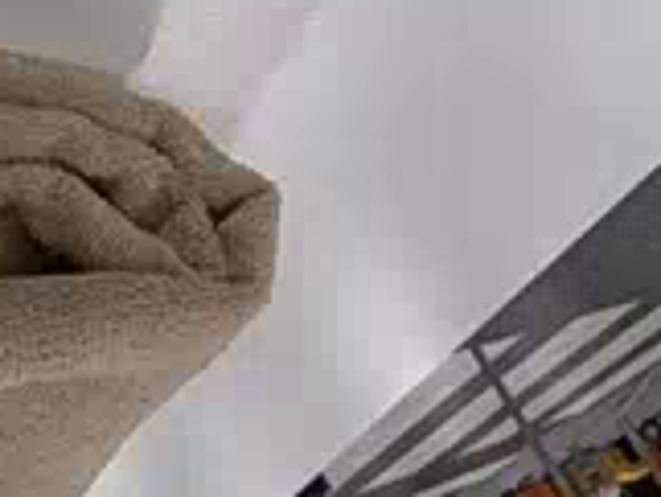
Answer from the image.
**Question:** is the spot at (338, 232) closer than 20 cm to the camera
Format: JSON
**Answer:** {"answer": false}

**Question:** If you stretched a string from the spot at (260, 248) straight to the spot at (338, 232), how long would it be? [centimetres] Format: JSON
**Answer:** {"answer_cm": 12.0}

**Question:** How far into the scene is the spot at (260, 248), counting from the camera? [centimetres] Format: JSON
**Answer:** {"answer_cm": 24.4}

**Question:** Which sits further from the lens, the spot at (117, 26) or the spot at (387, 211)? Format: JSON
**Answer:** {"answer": "spot at (387, 211)"}

